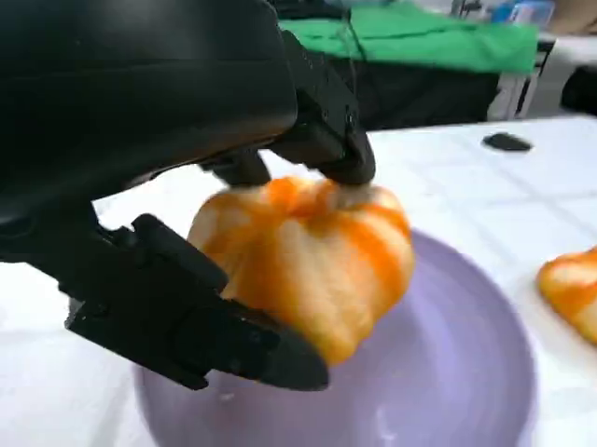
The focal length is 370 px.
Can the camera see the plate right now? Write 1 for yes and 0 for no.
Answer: 1
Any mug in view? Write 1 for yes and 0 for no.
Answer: 0
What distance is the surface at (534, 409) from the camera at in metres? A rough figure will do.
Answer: approx. 0.15 metres
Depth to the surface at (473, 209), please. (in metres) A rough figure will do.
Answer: approx. 0.34 metres
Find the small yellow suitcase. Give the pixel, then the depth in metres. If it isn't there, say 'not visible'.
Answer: not visible
